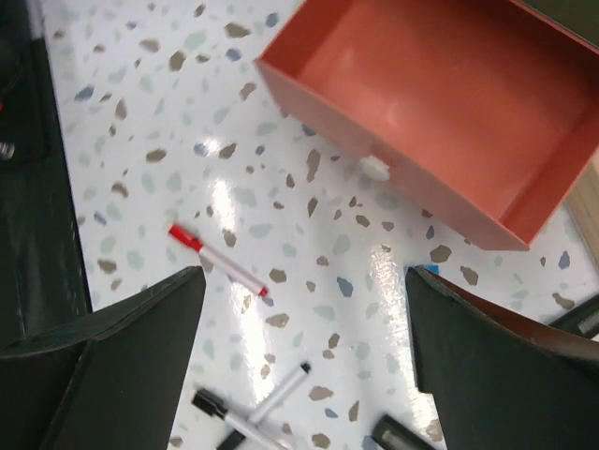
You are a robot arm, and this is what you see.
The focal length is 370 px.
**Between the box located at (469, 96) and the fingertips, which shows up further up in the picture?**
the box located at (469, 96)

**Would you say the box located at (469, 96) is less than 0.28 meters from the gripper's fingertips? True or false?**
true

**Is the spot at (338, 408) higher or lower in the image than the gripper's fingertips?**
lower

